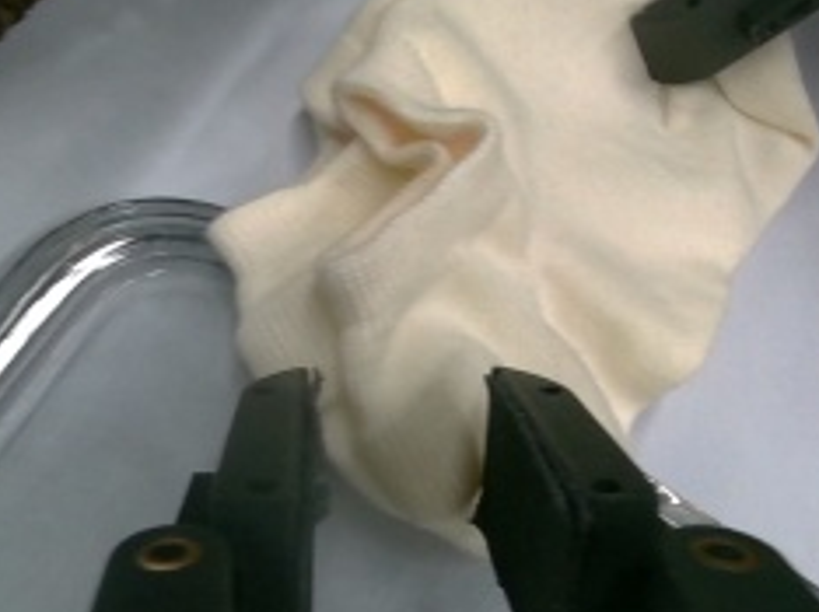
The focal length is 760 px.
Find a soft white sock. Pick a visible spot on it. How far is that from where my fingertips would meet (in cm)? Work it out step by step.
Where the fingertips would meet: at (390, 436), depth ≈ 11.4 cm
Soft white sock: at (523, 215), depth ≈ 13.0 cm
Forward = object depth - fingertip depth = 13.0 - 11.4 = 1.6 cm
Right of the fingertips ≈ 2.4 cm
Down from the fingertips ≈ -3.7 cm
Distance = sqrt(forward^2 + right^2 + down^2) = sqrt(1.6^2 + 2.4^2 + (-3.7)^2) = 4.7 cm
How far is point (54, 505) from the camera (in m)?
0.112
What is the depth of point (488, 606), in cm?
12.8
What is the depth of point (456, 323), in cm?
10.6
